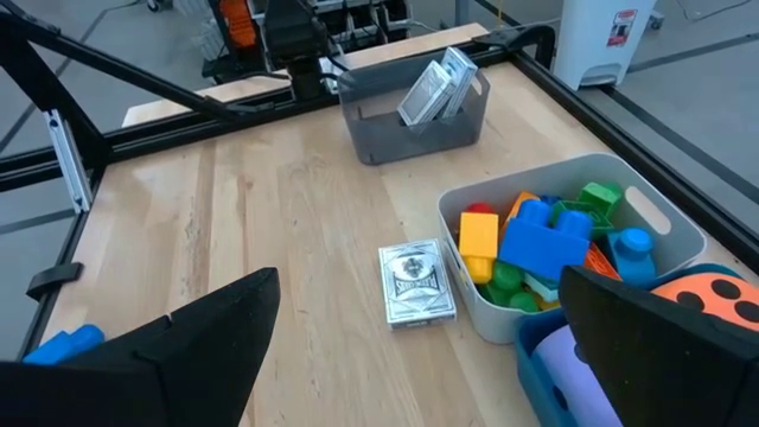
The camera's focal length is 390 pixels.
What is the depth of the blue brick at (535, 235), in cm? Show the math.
True size ~ 6.2 cm
Endpoints: (508, 226), (585, 252)
Apparent size = sqrt((585 - 508)**2 + (252 - 226)**2) = 81 px
Depth = focal length * true size / apparent size = 390 * 6.2 / 81 = 29.9 cm
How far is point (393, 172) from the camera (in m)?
0.530
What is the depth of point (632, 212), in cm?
37.0
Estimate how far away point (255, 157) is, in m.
0.598
